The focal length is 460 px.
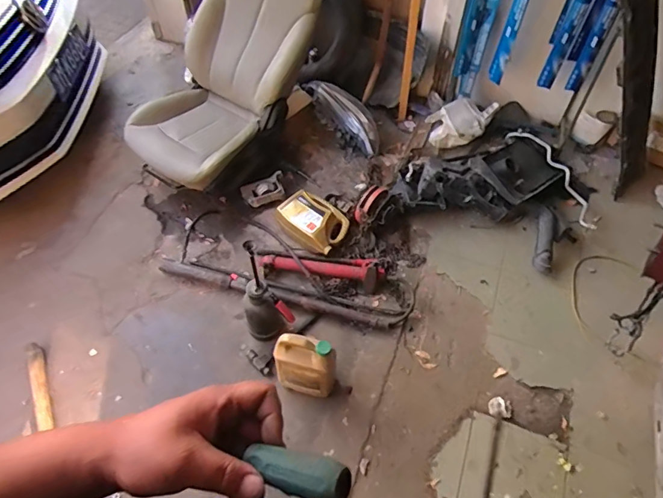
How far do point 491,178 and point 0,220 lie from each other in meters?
1.974

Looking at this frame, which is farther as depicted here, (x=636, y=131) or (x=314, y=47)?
(x=314, y=47)

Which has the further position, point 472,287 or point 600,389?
point 472,287

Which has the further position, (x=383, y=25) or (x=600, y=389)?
(x=383, y=25)

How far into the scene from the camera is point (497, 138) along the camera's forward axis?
7.549ft

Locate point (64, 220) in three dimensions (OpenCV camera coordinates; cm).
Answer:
(-106.9, -11.5, 188.2)

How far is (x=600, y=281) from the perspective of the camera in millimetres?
1816

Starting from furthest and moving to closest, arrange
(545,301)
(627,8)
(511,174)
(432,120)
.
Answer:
(432,120) → (511,174) → (545,301) → (627,8)

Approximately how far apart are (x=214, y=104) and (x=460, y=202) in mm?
1198

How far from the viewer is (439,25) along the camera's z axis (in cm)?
211.5

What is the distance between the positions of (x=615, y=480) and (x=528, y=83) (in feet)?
5.414

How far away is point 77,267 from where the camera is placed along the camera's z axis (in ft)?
6.017

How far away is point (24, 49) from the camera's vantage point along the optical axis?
1813mm

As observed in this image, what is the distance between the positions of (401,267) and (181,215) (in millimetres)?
984

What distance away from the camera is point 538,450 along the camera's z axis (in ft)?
4.788

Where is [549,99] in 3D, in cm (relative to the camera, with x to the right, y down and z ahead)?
(102.4, -70.0, 216.1)

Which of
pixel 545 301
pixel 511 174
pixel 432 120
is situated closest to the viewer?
pixel 545 301

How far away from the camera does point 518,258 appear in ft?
6.149

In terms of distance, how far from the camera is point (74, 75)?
81.87 inches

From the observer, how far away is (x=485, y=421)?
1526 millimetres

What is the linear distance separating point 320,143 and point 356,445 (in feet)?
4.635

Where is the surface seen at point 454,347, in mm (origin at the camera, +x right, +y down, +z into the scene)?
(446, 357, 1677)

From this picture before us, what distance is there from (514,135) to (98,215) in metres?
1.889
